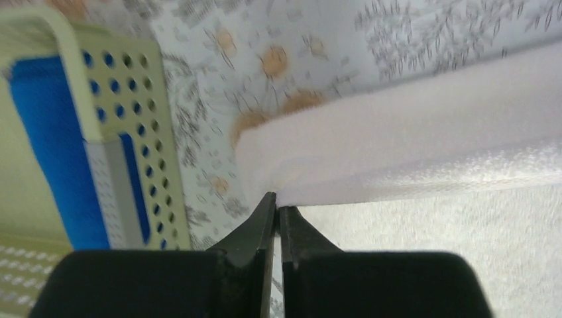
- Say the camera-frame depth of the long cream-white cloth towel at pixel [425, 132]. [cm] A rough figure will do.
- 17cm
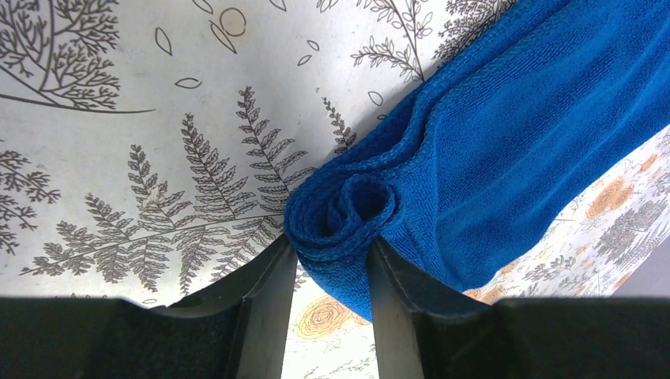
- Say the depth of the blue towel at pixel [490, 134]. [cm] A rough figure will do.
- 16cm
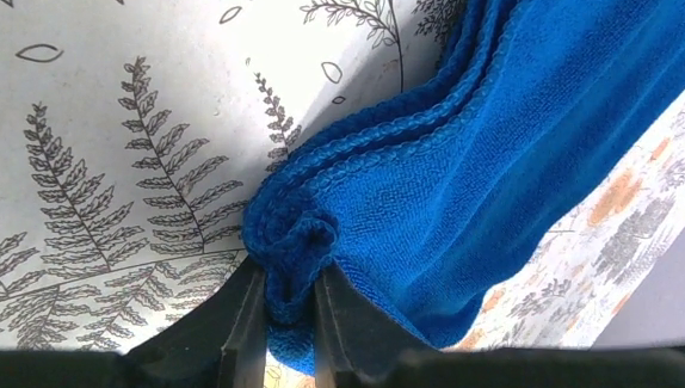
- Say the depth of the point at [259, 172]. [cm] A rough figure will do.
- 13cm
